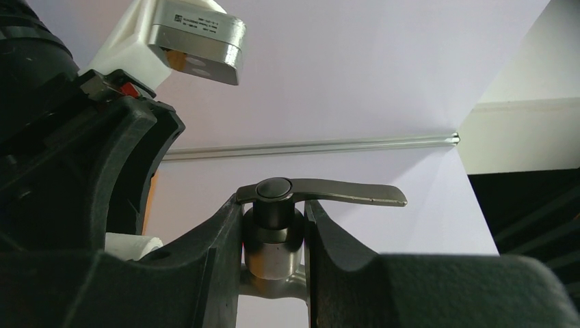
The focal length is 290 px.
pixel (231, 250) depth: 7.9 cm
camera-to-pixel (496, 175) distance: 171.6 cm
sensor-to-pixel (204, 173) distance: 89.9 cm
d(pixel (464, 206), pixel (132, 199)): 83.7 cm
